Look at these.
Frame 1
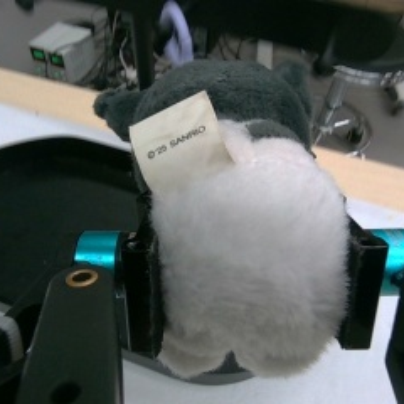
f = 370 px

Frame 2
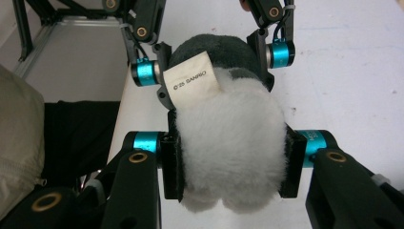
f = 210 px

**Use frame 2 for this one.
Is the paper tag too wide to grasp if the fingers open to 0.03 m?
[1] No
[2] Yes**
1

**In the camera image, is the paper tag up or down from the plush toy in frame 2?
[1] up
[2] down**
1

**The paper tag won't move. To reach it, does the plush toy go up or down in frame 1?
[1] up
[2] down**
1

